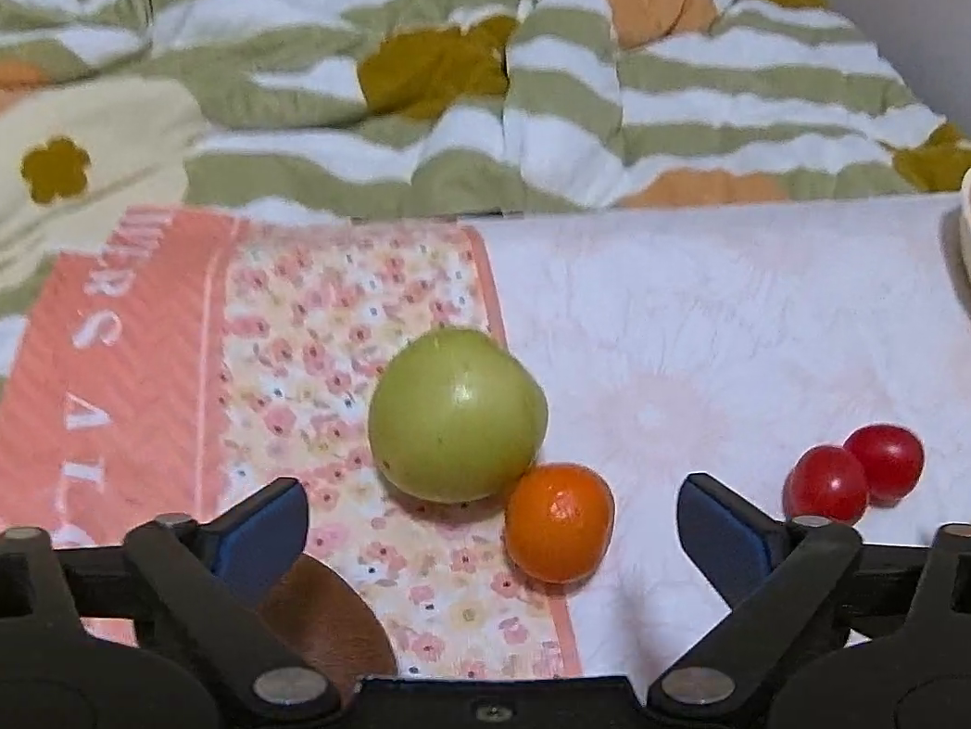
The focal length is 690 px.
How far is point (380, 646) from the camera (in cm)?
16.8
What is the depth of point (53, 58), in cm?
60.0
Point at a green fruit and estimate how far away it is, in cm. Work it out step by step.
Position in the image: (456, 427)
Endpoints: (387, 480), (517, 361)
Size in pixels = sqrt((517 - 387)**2 + (480 - 361)**2) = 176 px
True size ~ 5.2 cm
Distance from the camera = focal length * true size / size in pixels = 690 * 5.2 / 176 = 20.4 cm
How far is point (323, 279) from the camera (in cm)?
27.0
